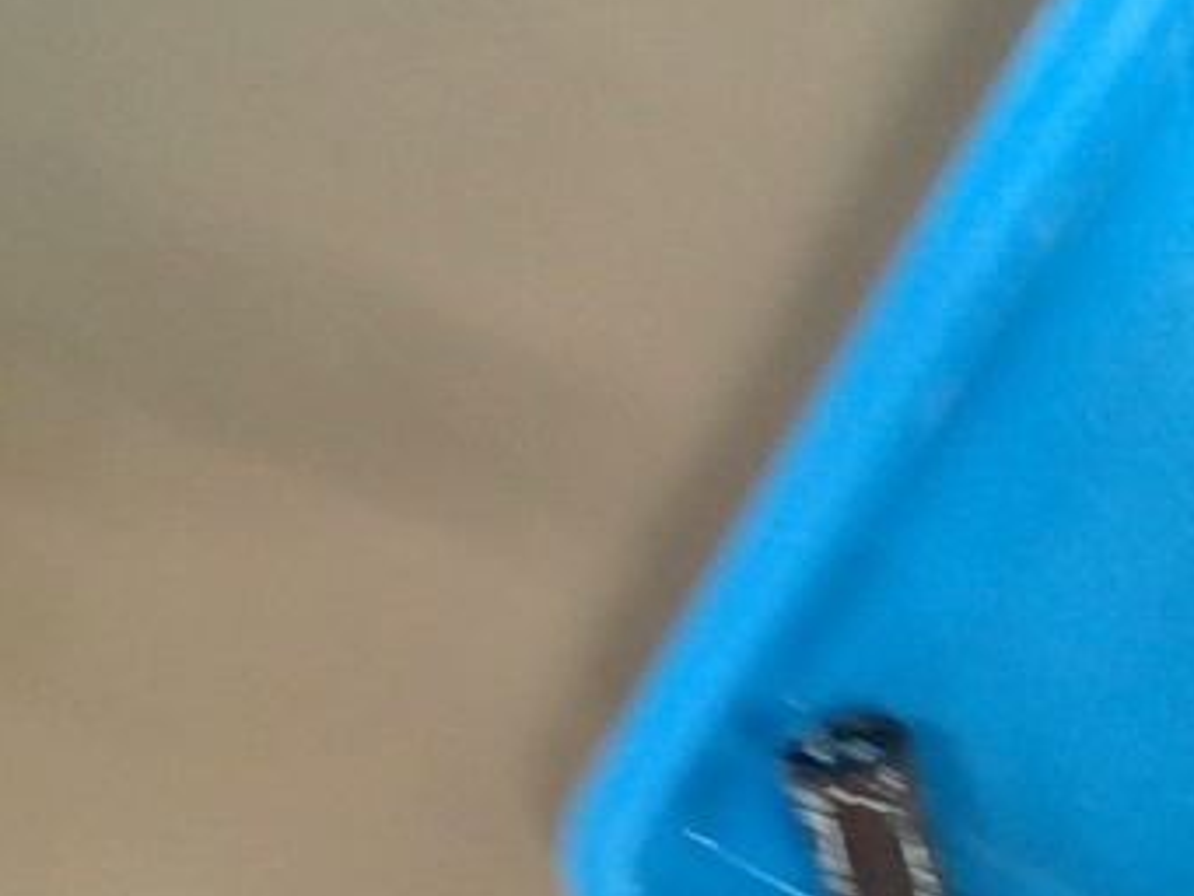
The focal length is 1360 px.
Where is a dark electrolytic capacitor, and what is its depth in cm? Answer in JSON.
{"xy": [856, 789], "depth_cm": 28.5}
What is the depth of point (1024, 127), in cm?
22.5
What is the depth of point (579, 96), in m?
0.273
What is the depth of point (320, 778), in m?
0.357
